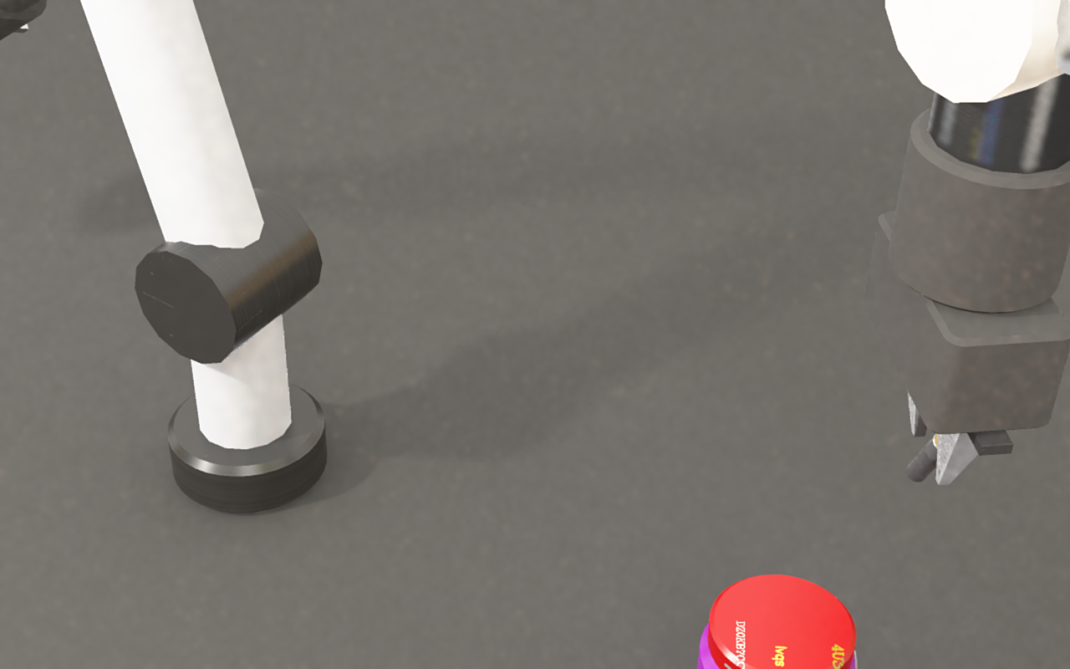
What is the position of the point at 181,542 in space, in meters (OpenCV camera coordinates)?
(-0.198, 0.116, 0.908)

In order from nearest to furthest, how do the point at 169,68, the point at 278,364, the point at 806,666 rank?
the point at 806,666
the point at 169,68
the point at 278,364

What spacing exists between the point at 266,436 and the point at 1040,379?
17.15 inches

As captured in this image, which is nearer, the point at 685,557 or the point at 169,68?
the point at 169,68

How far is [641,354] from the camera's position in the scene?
1.06 metres

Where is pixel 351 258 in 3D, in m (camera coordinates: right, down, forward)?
(-0.129, -0.053, 1.143)

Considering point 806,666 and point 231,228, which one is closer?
point 806,666

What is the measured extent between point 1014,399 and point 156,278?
439mm

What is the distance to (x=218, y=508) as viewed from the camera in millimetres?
924

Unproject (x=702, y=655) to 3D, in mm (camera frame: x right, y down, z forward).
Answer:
(76, 145, 734)

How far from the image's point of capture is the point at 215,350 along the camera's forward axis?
860mm

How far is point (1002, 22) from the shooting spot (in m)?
0.60

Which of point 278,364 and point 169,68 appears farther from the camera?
point 278,364

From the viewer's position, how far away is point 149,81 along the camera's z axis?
2.634 feet

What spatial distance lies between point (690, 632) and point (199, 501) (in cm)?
28.9

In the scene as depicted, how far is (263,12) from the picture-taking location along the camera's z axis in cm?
146.5

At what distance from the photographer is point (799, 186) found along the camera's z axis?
4.054ft

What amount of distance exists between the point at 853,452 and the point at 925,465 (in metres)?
0.20

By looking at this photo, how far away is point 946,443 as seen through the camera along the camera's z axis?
73.8cm

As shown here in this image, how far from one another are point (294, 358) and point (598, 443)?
21.0 cm

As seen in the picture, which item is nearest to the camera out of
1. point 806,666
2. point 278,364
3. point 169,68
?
point 806,666

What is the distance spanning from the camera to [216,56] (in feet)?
4.57

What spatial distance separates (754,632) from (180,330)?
1.147ft
